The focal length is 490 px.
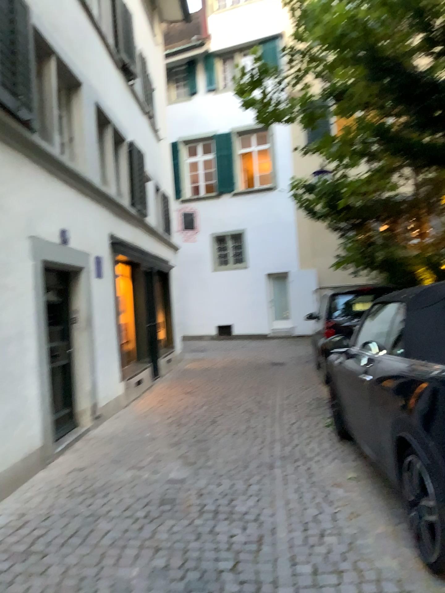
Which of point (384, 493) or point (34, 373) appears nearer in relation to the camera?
point (384, 493)

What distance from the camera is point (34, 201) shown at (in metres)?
4.57

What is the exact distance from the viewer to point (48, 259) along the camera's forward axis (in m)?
4.89

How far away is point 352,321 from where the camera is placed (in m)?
4.25

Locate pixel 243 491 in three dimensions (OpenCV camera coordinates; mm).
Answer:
(163, 1496, 3670)

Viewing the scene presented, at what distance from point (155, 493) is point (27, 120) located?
3225 mm

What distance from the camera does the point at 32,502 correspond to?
3.57 meters

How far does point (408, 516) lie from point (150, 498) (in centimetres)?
178

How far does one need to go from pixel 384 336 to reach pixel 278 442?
2.04 meters

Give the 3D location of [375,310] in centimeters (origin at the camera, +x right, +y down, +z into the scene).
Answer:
(114, 15, 367)

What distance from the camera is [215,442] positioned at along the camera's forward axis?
195 inches

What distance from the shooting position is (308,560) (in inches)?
103

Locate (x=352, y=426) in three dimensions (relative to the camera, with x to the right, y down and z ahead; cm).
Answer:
(107, 112, 405)

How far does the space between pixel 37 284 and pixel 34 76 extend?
191 centimetres

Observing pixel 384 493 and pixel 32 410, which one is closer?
pixel 384 493

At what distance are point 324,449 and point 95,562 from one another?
8.00 feet

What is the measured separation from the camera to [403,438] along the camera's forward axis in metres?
2.57

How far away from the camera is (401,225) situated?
3805 mm

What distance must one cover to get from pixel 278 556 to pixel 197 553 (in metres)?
0.45

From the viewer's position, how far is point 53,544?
2881 millimetres
